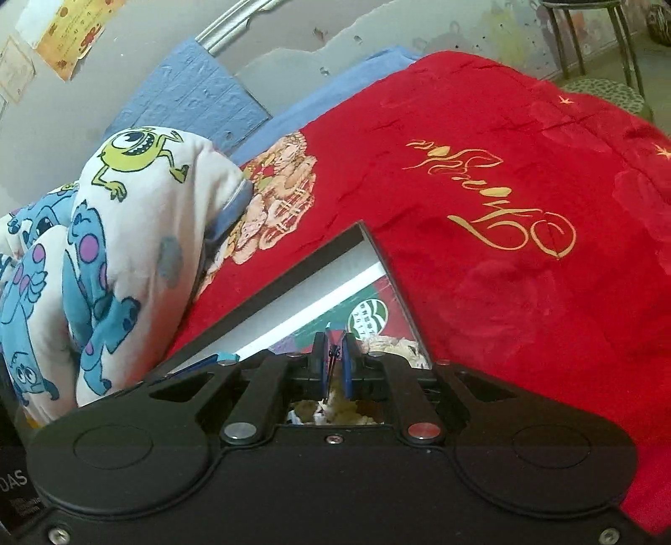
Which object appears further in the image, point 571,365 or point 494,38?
point 494,38

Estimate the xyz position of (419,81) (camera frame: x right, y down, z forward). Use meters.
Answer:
(0.118, -0.251, 0.369)

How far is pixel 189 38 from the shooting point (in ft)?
2.20

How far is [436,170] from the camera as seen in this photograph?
234 mm

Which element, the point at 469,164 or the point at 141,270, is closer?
the point at 469,164

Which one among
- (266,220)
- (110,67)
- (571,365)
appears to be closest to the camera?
(571,365)

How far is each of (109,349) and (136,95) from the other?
860 millimetres

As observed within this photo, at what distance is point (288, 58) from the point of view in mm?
772

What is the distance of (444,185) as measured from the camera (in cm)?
21.5

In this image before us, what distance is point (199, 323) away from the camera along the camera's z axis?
34.3 centimetres

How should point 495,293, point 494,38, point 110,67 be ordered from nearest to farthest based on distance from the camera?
point 495,293 → point 110,67 → point 494,38

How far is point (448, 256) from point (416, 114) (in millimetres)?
219

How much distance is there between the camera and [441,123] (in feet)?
0.92

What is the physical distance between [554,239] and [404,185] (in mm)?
134

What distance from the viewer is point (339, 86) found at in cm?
60.1

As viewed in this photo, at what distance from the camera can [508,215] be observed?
170mm

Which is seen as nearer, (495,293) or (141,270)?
(495,293)

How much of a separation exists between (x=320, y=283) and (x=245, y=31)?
2.857 ft

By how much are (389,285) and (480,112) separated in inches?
8.10

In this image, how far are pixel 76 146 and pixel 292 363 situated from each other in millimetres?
1256

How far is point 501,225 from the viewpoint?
0.553ft

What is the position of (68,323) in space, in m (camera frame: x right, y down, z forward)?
(-0.391, 0.088, 0.329)

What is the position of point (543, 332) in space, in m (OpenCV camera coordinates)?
(0.099, 0.033, 0.121)
